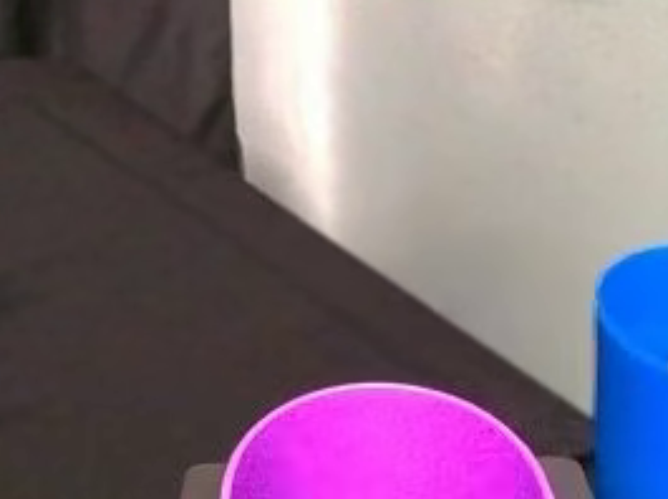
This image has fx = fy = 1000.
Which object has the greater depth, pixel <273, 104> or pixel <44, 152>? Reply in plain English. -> Pixel <273, 104> lies farther out.
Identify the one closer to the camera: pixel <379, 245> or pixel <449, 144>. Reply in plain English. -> Pixel <449, 144>, by the look of it.
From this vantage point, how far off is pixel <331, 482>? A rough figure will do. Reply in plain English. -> 7 in.
